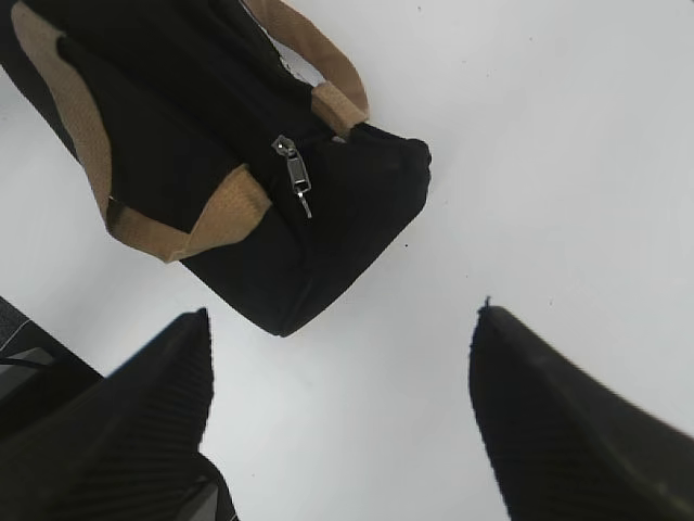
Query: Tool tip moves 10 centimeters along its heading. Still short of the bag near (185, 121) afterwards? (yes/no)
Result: Yes
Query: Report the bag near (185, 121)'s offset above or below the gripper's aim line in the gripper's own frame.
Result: Up: 1.7 centimeters
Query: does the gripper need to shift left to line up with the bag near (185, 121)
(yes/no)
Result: Yes
